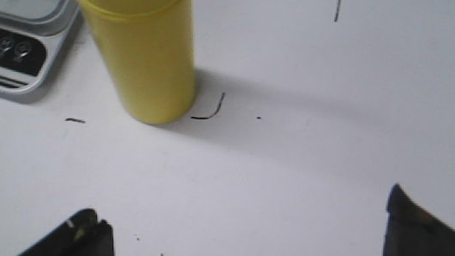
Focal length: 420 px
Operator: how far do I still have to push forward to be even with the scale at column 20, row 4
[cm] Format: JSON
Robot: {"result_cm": 24.9}
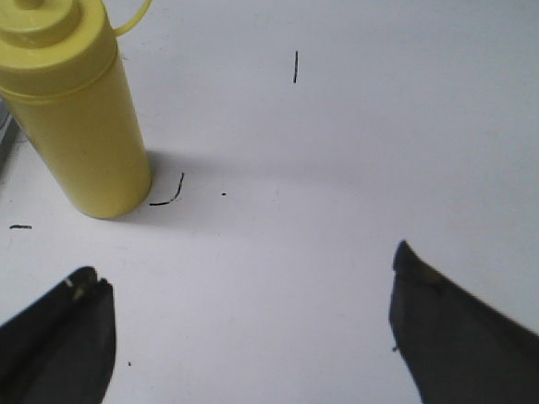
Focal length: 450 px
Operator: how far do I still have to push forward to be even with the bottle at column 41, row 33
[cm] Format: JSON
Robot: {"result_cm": 10.4}
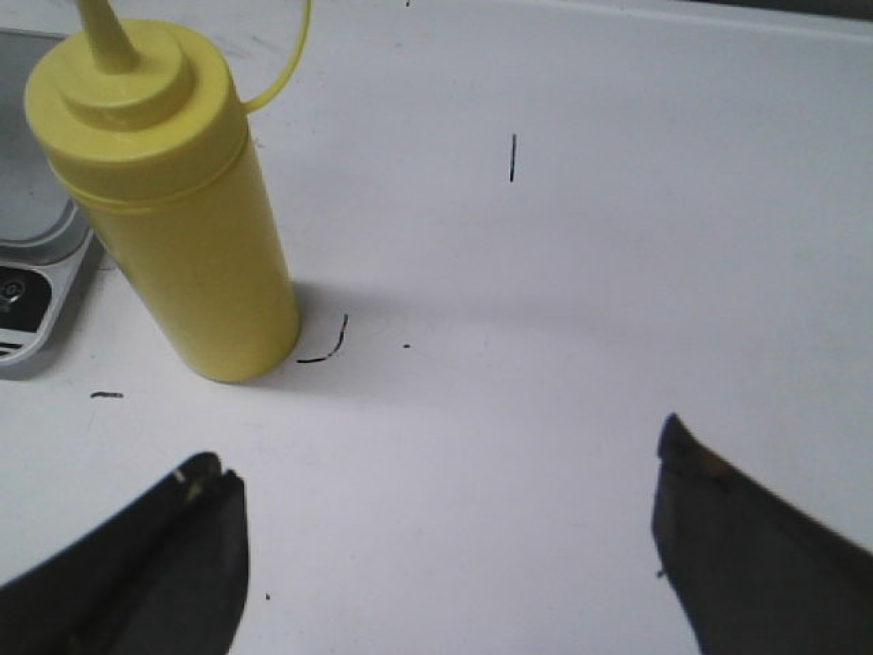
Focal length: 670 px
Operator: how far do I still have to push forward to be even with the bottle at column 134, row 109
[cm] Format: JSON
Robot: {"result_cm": 10.3}
